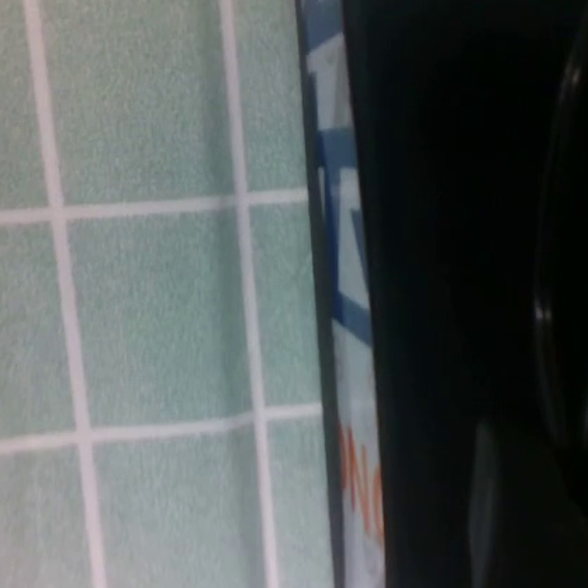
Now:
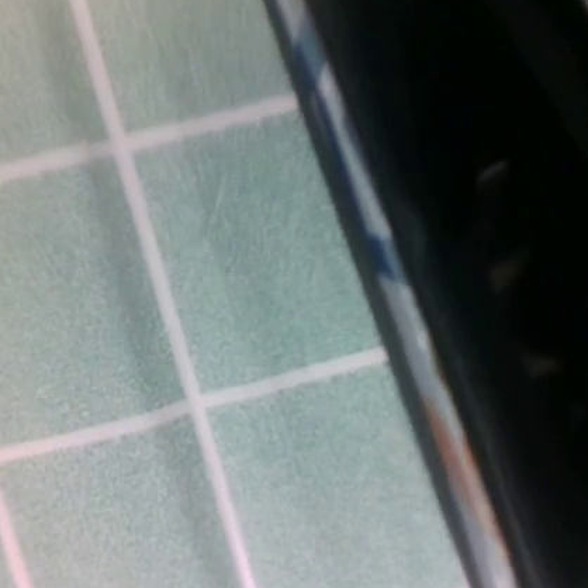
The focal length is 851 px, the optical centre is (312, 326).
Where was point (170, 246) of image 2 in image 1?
[270, 290]
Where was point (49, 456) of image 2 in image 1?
[139, 441]
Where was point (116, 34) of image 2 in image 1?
[261, 115]
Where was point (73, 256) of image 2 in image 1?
[192, 285]
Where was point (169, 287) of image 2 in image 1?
[262, 322]
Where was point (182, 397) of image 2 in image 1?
[250, 408]
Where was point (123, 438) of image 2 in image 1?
[201, 435]
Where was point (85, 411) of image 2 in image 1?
[175, 410]
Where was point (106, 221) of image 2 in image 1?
[223, 262]
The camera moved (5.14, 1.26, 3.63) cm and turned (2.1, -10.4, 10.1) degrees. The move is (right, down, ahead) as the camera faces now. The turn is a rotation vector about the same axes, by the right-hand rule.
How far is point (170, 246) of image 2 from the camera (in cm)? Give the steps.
Match in image 1: (270, 290)
Lens distortion: small
Corrected for the turn = (270, 290) rotated by (-2.1, 10.4, -10.1) degrees = (421, 315)
Shift in x = 421 − 170 = 251 px
Pixels from centre = 421 − 312 = 109 px
Depth = (focal length × move right − pixels from centre × move ahead) / shift = (851 × 5.14 − 109 × 3.63) / 251 = (4374.14 − 395.67) / 251 = 3978.47 / 251 = 15.9 cm
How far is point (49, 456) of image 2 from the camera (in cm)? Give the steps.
Match in image 1: (139, 441)
Lens distortion: small
Corrected for the turn = (139, 441) rotated by (-2.1, 10.4, -10.1) degrees = (320, 485)
Shift in x = 320 − 49 = 271 px
Pixels from centre = 320 − 312 = 8 px
Depth = (focal length × move right − pixels from centre × move ahead) / shift = (851 × 5.14 − 8 × 3.63) / 271 = (4374.14 − 29.04) / 271 = 4345.1 / 271 = 16.0 cm
